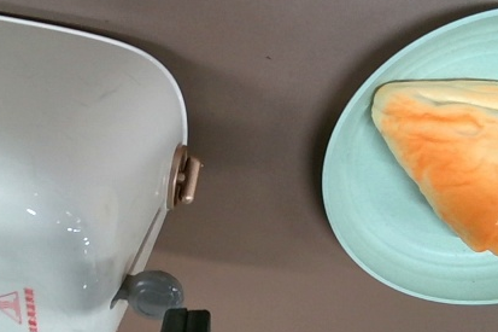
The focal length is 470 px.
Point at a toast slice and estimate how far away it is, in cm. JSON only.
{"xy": [487, 147], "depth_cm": 24.6}
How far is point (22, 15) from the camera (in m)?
0.29
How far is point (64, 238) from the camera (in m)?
0.16
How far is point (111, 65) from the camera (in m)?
0.24
